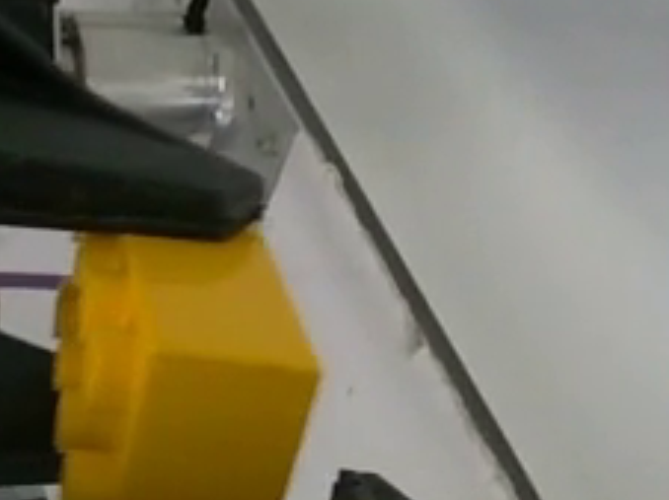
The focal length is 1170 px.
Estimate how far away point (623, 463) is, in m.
0.38
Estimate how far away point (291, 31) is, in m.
0.55
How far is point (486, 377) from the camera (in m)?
0.44
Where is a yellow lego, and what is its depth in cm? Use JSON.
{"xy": [187, 374], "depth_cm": 12.2}
